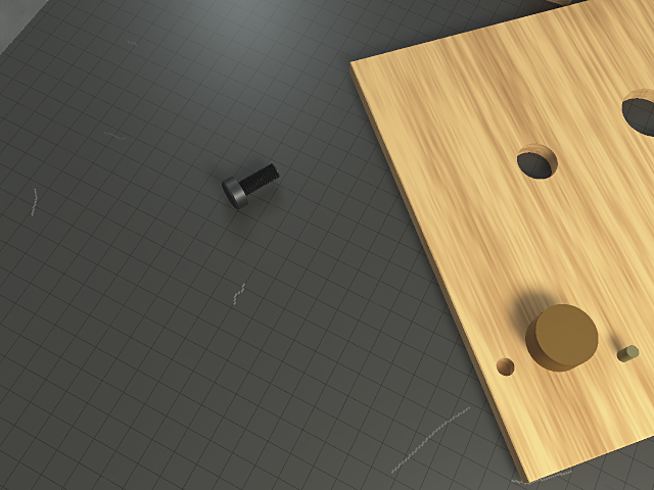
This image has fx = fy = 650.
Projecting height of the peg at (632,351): 0.9 cm
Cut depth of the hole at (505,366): 0.7 cm
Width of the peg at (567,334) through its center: 2.6 cm
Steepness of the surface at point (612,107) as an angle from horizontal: 0°
